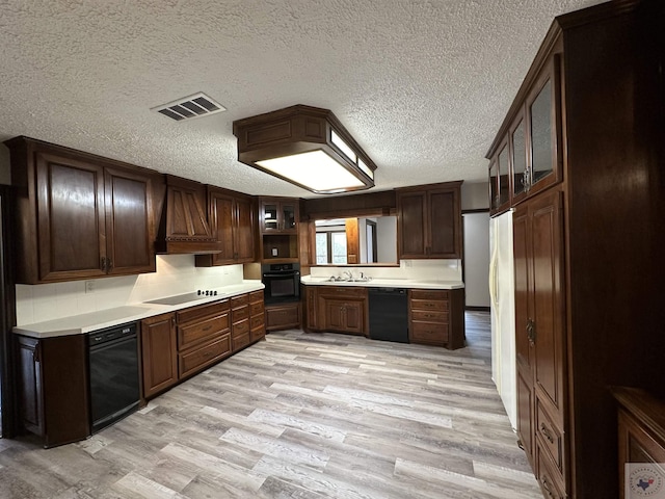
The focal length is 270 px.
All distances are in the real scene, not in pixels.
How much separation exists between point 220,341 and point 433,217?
3.60 m

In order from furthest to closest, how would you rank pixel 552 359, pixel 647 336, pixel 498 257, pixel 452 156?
pixel 452 156, pixel 498 257, pixel 552 359, pixel 647 336

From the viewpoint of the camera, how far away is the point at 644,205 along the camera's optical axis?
109 centimetres

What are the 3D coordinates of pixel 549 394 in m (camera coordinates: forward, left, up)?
(1.37, -1.09, -0.73)

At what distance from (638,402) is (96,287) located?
13.3 feet

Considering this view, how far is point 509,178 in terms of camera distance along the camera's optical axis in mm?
2066

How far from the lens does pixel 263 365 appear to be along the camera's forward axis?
11.6 feet

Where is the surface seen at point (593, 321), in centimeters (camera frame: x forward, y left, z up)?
(113, -109, -30)

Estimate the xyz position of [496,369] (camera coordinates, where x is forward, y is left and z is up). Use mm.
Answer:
(2660, -1607, -1178)

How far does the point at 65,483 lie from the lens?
1.78 metres

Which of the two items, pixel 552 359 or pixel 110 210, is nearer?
pixel 552 359

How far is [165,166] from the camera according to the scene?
298 centimetres

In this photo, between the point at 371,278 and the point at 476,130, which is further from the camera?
the point at 371,278

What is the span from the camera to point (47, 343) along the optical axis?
211 cm

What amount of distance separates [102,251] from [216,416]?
6.23 ft

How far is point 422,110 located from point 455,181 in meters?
2.55

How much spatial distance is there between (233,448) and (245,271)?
3294mm

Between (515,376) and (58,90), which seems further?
(515,376)

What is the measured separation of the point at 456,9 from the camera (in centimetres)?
105

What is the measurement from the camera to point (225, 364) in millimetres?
3605

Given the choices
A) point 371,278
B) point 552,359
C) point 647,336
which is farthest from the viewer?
point 371,278

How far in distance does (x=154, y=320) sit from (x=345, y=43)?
2.94 m

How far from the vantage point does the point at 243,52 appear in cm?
125
